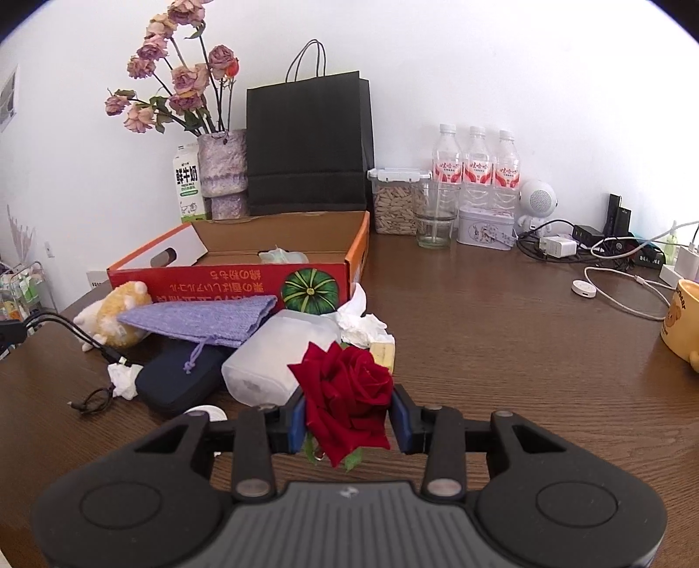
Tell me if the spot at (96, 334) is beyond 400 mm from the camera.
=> no
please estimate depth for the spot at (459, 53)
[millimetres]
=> It's about 478 mm away.
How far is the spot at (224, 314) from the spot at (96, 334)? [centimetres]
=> Roughly 15.2 cm.
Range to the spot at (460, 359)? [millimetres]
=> About 280 mm.
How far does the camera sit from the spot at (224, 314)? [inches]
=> Close to 10.9 in.
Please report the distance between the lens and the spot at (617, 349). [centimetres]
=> That's 26.8 cm.
